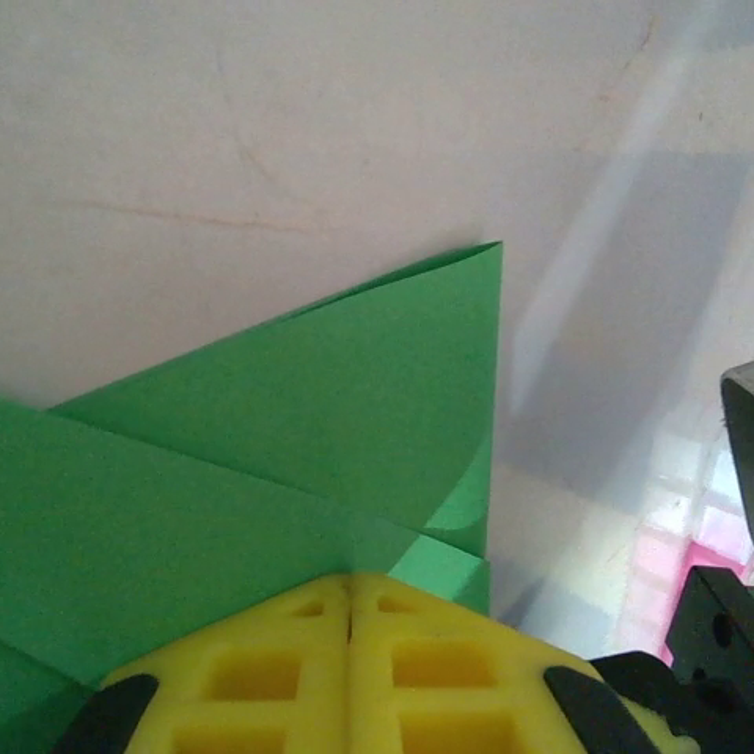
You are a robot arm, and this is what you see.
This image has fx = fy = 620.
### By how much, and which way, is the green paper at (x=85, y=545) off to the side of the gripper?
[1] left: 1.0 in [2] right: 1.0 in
1

